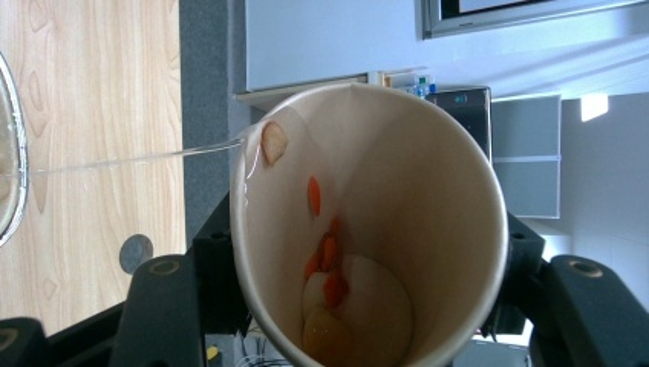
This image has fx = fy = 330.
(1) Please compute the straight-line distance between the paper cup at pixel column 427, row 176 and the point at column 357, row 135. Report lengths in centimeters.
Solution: roughly 2.7 cm
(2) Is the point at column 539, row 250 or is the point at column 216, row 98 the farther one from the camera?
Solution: The point at column 216, row 98.
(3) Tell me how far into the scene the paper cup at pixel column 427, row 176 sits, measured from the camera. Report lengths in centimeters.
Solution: Roughly 9.9 cm from the viewpoint.
